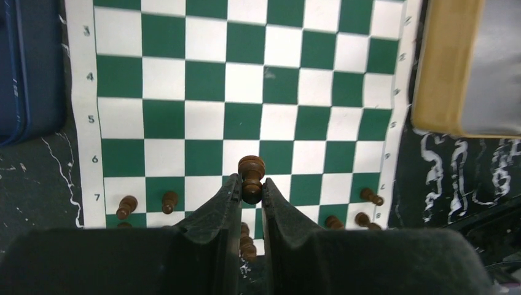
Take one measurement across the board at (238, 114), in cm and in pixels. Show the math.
Actual size ≈ 33.4 cm
Edges: (74, 114), (405, 114)
Size in pixels = 405 − 74 = 331 px
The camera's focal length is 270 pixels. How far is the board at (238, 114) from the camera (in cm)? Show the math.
Distance = focal length × actual size ÷ size in pixels = 270 × 33.4 ÷ 331 = 27.2 cm
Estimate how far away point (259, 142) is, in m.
0.270
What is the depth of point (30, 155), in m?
0.230
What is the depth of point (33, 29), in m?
0.181
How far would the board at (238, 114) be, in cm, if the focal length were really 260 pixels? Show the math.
Distance = focal length × actual size ÷ size in pixels = 260 × 33.4 ÷ 331 = 26.2 cm
